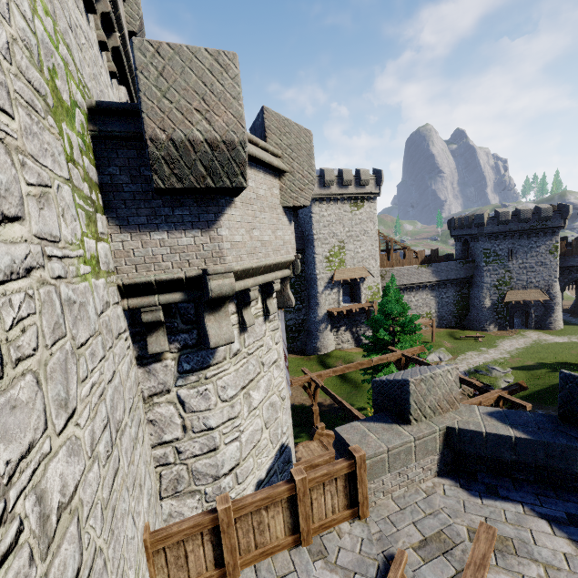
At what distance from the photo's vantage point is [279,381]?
25.7 feet

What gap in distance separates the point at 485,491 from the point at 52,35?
30.0 feet

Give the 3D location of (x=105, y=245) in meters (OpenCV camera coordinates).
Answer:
(-2.52, -0.60, 3.98)

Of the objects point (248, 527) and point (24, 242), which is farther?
point (248, 527)

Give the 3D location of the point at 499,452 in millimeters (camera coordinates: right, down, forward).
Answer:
(3919, 3051, 5443)

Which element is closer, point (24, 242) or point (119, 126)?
point (24, 242)

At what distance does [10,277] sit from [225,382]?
4.57 meters

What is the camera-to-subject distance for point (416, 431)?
5.61 metres

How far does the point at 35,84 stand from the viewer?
238 cm

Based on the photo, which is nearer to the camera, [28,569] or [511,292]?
[28,569]

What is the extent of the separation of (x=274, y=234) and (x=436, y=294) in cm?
4406

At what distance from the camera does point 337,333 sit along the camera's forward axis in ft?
127

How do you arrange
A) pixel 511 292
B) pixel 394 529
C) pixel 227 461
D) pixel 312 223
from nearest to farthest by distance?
pixel 394 529 → pixel 227 461 → pixel 312 223 → pixel 511 292

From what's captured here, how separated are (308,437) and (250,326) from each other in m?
18.6

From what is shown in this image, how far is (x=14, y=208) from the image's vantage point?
179 cm

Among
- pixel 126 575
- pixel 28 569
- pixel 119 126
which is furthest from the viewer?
pixel 119 126

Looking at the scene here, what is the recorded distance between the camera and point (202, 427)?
556 cm

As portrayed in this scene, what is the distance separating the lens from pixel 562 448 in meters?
5.03

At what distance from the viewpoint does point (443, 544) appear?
14.9 ft

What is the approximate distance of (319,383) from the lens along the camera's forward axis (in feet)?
48.4

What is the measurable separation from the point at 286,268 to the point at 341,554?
18.6ft

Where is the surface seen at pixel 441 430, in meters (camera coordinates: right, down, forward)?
(3.00, 2.76, 5.73)

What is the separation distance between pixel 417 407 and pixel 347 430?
1466 mm
